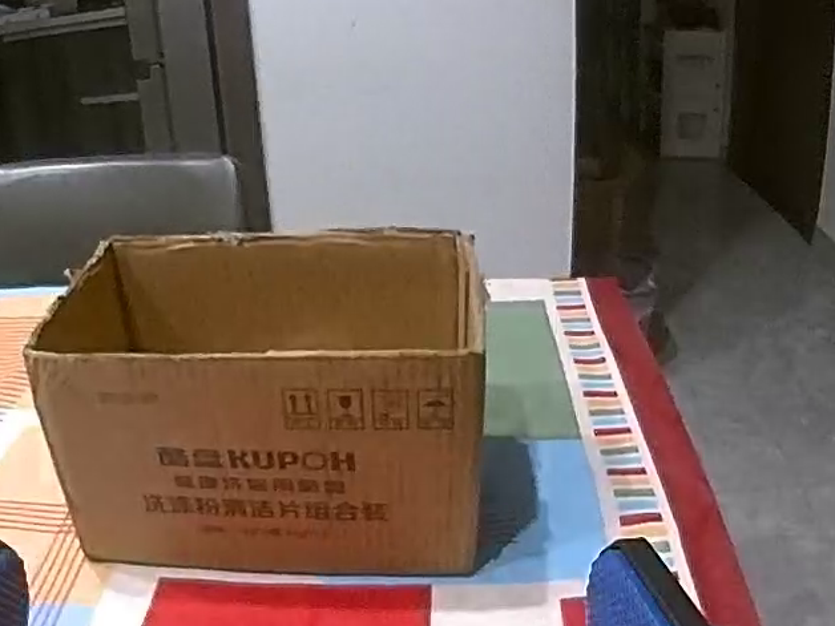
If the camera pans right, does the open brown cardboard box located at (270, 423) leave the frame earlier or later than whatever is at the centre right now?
earlier
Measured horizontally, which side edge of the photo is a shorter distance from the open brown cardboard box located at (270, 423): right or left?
left
